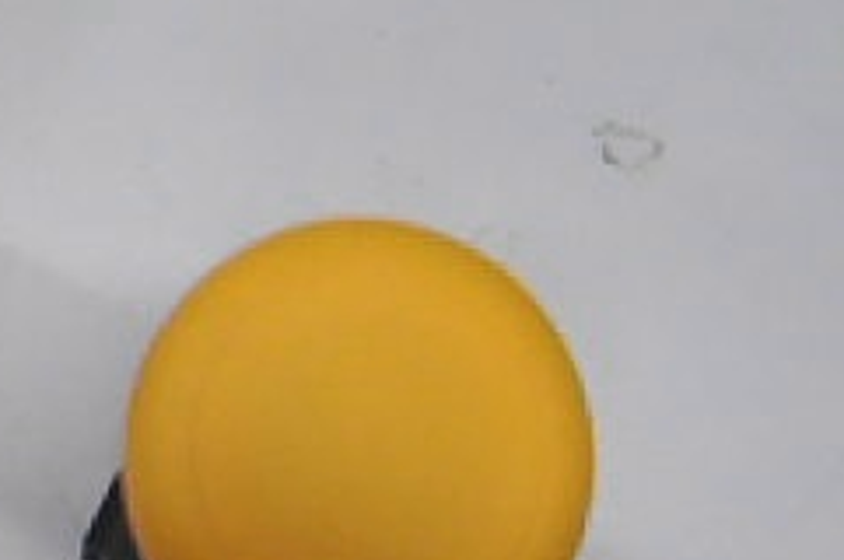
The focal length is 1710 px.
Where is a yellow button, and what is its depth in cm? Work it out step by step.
Pixel: (362, 414)
Edges: (127, 458), (590, 458)
Size in pixels = 590 - 127 = 463 px
True size ≈ 3.8 cm
Distance from the camera = focal length · true size / size in pixels = 1710 · 3.8 / 463 = 14.0 cm
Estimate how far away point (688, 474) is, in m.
0.219
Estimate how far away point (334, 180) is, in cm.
21.8
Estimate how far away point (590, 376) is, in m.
0.219
